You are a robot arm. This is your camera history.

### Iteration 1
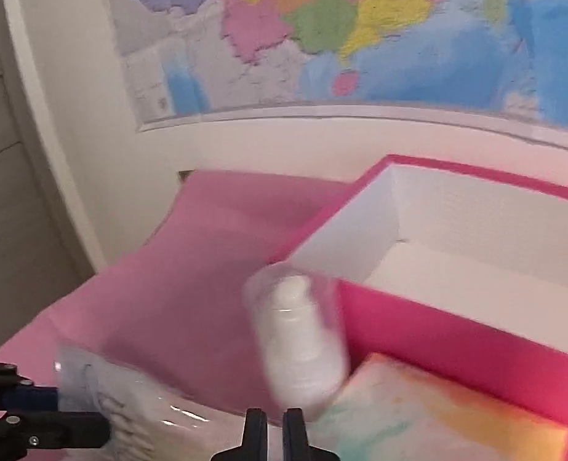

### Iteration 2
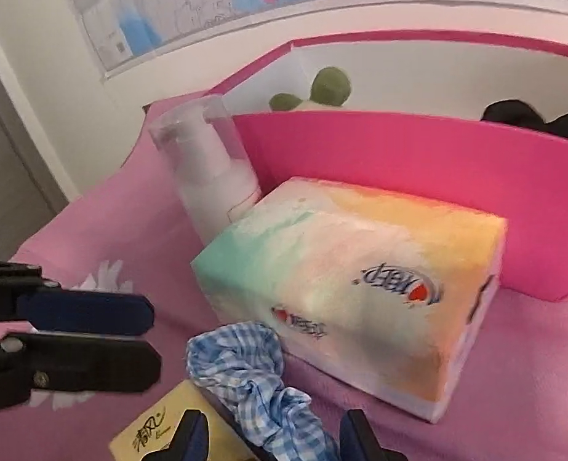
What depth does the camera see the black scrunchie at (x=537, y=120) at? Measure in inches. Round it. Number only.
8

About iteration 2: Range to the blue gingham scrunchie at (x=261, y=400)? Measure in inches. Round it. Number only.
4

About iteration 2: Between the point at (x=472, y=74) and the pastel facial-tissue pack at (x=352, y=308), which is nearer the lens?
pastel facial-tissue pack at (x=352, y=308)

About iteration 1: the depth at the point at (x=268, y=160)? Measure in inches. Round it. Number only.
21

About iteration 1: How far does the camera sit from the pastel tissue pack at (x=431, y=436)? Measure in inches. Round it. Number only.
6

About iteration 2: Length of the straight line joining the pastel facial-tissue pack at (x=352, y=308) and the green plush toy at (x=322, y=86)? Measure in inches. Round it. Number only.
7

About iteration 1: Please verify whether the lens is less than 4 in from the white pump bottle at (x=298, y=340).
No.

